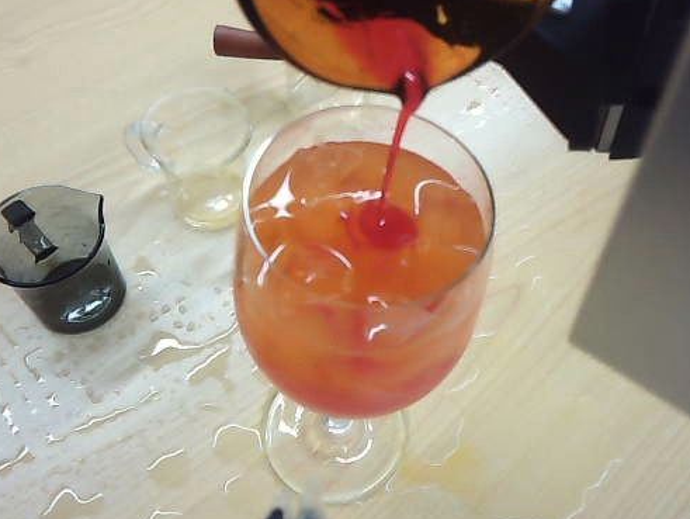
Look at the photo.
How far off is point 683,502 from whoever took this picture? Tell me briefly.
The depth of point 683,502 is 0.323 meters.
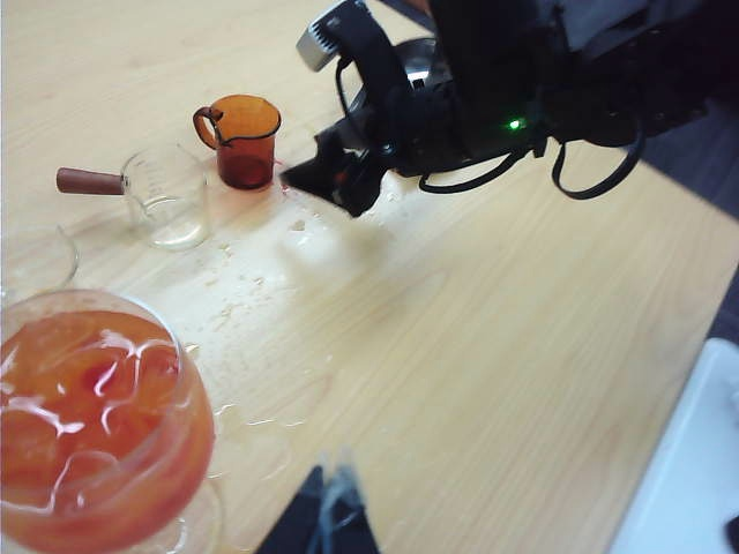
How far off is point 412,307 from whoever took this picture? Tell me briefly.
The depth of point 412,307 is 0.439 meters.
